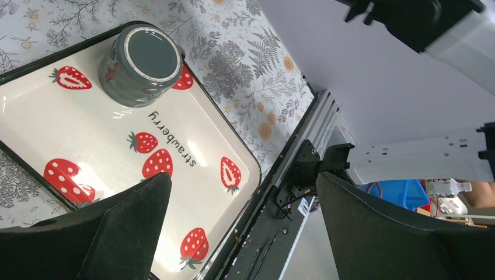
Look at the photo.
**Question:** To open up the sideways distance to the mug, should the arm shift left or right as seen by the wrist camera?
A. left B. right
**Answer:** B

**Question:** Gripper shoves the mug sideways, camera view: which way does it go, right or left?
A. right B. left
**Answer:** B

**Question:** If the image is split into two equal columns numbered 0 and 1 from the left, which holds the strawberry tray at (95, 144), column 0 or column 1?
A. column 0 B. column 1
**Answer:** A

